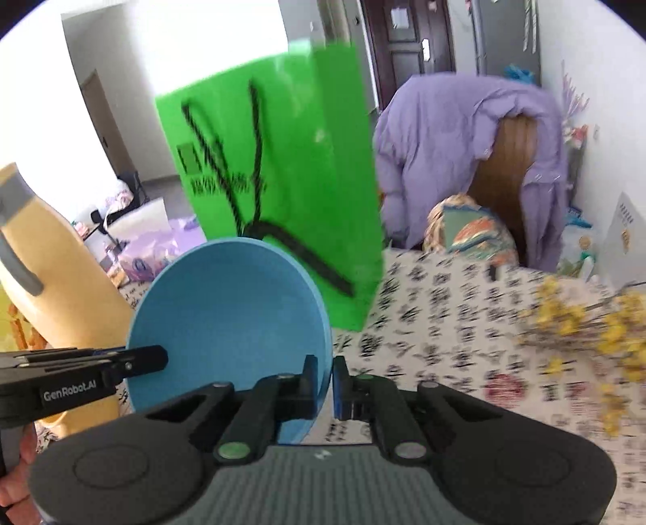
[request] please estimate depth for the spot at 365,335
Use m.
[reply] Roughly 0.305 meters.
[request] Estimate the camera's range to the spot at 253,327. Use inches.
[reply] Roughly 7.3 inches.
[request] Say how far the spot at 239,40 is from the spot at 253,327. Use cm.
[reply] Roughly 267.8 centimeters.
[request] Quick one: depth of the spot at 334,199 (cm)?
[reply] Roughly 21.2 centimeters.
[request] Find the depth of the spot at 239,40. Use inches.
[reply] Roughly 68.4 inches.
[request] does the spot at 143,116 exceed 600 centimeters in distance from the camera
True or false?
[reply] False.
